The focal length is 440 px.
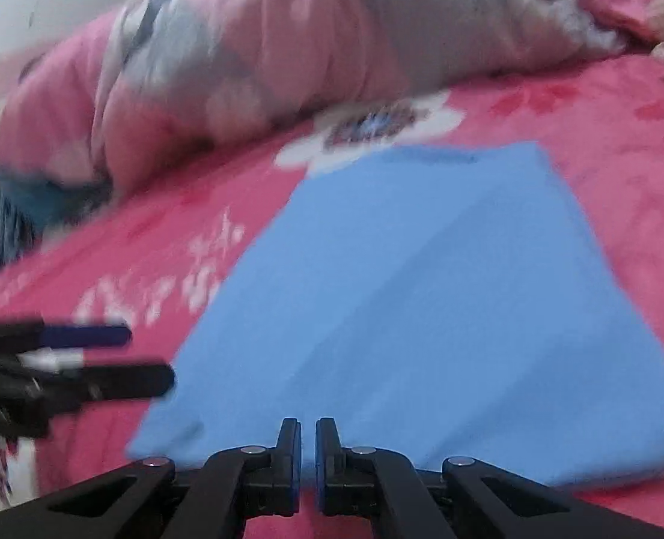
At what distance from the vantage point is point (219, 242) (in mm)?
415

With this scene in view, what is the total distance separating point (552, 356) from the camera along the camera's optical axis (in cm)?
16.5

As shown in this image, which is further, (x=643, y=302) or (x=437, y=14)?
(x=437, y=14)

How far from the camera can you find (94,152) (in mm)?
664

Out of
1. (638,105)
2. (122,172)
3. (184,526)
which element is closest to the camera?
(184,526)

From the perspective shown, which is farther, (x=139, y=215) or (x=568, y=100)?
(x=139, y=215)

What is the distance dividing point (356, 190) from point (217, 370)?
185mm

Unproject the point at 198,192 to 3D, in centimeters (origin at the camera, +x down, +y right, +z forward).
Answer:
(-10.6, -17.6, 57.4)

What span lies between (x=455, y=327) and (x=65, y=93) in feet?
2.287

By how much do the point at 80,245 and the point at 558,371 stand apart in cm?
64.2

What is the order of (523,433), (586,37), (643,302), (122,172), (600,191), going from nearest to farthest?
(523,433) → (643,302) → (600,191) → (586,37) → (122,172)

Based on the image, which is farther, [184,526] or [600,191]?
[600,191]

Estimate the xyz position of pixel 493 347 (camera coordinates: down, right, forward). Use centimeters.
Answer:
(3.2, 7.0, 18.3)

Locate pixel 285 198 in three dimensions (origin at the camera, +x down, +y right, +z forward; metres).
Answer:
(-0.073, -0.047, 0.453)

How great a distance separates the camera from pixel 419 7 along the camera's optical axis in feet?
1.750

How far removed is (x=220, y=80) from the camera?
0.582m

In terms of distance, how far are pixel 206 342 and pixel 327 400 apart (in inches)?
3.95

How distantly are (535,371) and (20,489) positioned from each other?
1.036ft

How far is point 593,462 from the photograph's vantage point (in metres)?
0.123

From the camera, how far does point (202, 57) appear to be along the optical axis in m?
0.553

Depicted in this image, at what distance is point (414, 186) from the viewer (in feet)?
1.047

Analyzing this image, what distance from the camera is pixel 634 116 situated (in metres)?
0.380

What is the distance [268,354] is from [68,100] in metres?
0.634
